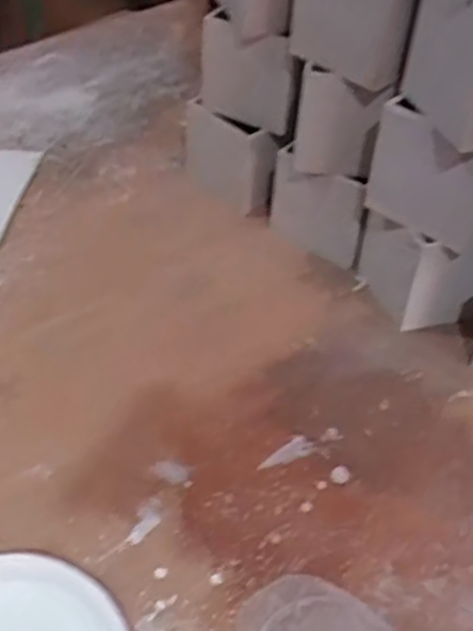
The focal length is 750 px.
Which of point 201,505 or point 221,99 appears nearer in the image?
point 201,505

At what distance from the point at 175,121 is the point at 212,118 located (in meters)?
0.201

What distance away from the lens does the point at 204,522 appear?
1.980 ft

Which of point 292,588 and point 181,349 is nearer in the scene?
point 292,588

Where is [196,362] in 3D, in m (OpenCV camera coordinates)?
(-0.039, 0.045, 0.710)

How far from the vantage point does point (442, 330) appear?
31.34 inches

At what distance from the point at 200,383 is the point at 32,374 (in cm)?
16.1

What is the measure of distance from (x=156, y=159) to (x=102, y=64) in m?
0.352

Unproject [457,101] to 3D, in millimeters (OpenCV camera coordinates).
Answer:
(218, -213, 788)

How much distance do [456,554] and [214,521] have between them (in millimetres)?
188

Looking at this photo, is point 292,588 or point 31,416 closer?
point 292,588

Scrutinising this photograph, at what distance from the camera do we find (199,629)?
539 mm

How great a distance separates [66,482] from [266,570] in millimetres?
182

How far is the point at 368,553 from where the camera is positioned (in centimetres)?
59.3

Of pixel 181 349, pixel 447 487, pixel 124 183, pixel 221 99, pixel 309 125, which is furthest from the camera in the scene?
pixel 124 183

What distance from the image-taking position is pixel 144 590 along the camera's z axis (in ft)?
1.828

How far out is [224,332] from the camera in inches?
29.15

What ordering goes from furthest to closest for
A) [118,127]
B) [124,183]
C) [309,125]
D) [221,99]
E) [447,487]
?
[118,127], [124,183], [221,99], [309,125], [447,487]

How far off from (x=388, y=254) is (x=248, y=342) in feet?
0.735

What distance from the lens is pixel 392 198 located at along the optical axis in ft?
2.357

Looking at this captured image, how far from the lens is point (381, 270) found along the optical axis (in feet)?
2.948

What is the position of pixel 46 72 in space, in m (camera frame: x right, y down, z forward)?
(-0.313, -0.398, 1.223)

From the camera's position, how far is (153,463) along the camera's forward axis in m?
0.645
